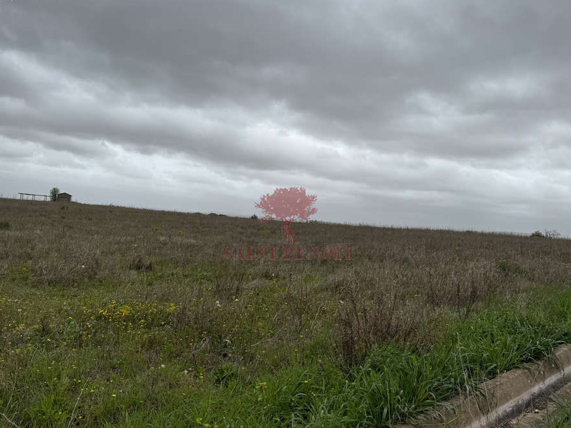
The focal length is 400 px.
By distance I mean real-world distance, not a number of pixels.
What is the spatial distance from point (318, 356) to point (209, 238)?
43.1ft

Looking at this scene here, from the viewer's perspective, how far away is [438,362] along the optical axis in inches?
152

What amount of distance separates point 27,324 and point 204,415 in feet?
11.6

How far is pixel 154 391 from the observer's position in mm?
3534

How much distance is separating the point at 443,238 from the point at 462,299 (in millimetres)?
15957

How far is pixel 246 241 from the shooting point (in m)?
17.0

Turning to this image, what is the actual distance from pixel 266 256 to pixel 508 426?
31.4 feet

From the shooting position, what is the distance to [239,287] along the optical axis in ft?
25.1

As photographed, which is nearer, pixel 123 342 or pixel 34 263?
pixel 123 342

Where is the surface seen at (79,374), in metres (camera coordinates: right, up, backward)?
(-2.03, -1.58, -3.89)

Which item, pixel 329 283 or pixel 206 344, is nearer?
pixel 206 344

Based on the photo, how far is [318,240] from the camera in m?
19.0

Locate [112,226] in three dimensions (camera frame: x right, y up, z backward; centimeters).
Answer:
(-826, -64, -1923)

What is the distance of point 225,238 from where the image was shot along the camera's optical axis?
57.6 feet

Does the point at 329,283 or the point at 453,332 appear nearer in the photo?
the point at 453,332

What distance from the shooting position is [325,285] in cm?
837

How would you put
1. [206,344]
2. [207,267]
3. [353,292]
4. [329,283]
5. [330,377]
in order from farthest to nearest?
[207,267] > [329,283] > [353,292] > [206,344] > [330,377]

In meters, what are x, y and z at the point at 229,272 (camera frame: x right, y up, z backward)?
(-1.35, -1.43, -9.68)

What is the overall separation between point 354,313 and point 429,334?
926mm

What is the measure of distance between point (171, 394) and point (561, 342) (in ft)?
15.3

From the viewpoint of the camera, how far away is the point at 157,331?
5195mm

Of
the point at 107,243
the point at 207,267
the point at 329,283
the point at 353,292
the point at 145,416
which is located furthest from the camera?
the point at 107,243

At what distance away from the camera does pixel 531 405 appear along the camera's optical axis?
12.6 feet
